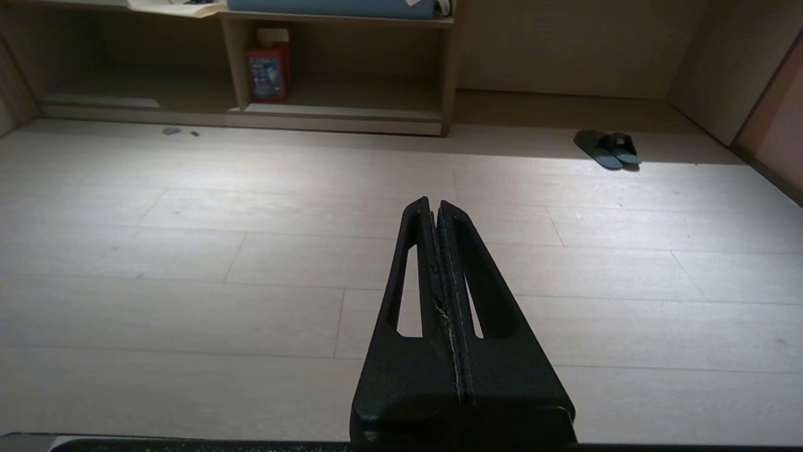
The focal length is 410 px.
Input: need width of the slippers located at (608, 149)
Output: 22 centimetres
